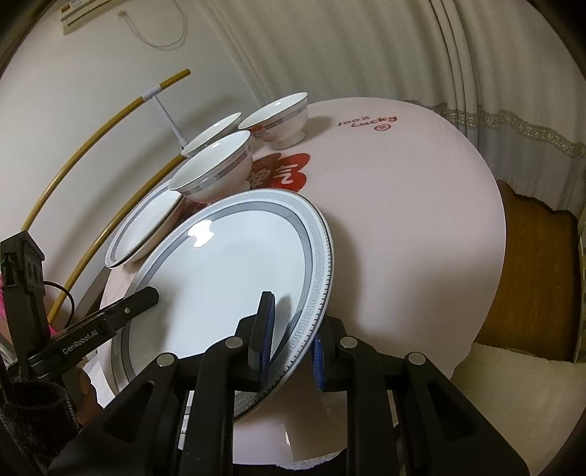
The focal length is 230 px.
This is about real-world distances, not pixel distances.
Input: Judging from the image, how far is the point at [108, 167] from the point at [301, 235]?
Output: About 151.8 centimetres
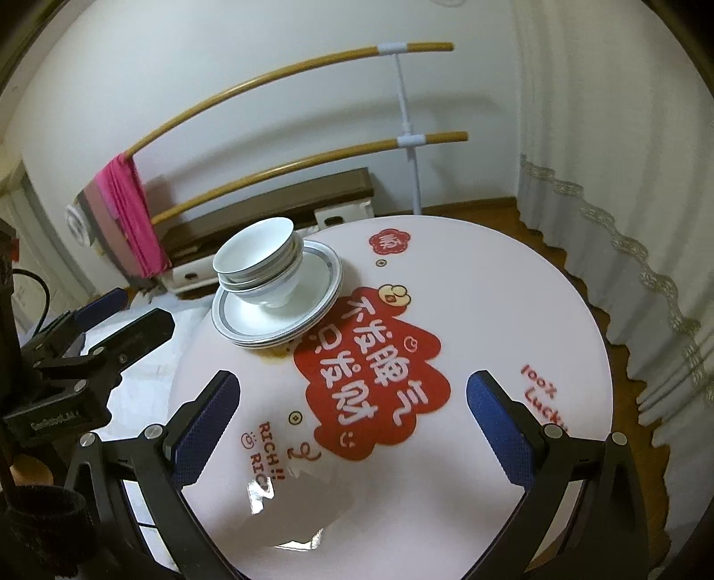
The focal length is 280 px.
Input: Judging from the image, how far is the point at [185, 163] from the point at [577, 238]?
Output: About 214.9 centimetres
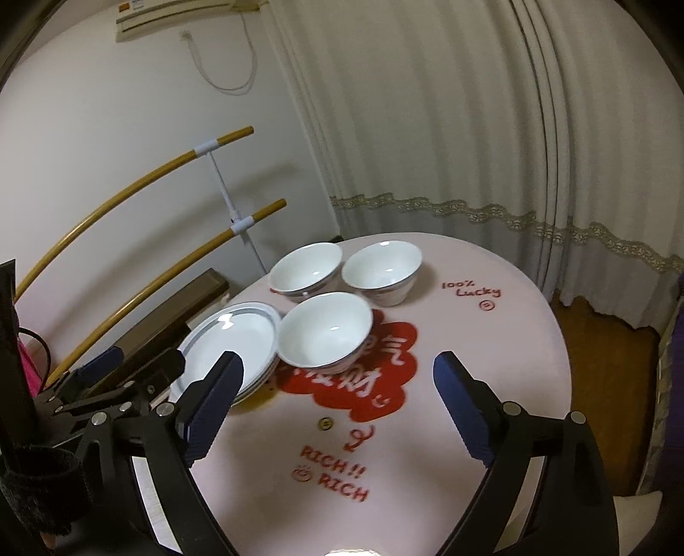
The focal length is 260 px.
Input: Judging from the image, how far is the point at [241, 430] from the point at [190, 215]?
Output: About 133.6 centimetres
